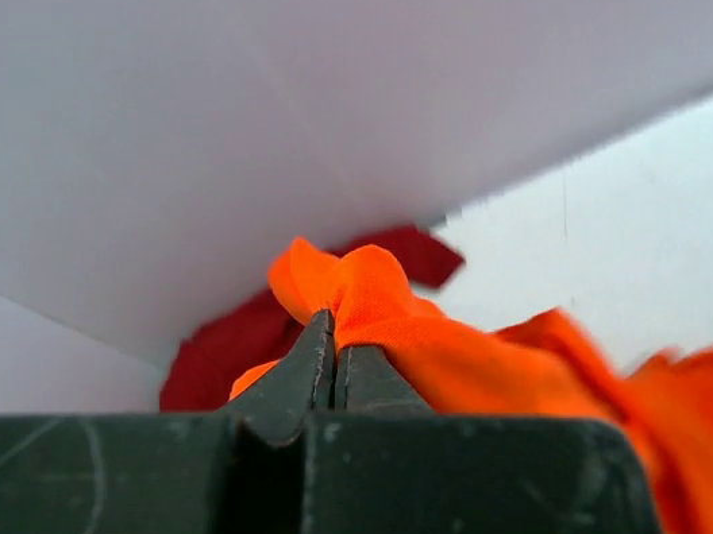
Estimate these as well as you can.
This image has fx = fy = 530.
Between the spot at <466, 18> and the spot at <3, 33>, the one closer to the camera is the spot at <3, 33>.
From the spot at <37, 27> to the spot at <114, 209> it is 7.5 inches.
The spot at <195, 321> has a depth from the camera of 28.3 inches.
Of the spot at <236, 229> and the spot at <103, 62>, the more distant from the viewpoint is the spot at <236, 229>.
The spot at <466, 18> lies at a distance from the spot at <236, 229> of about 12.9 inches.
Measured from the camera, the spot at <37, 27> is 15.4 inches away.
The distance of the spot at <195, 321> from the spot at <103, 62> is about 15.0 inches.
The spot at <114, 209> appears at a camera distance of 21.2 inches.
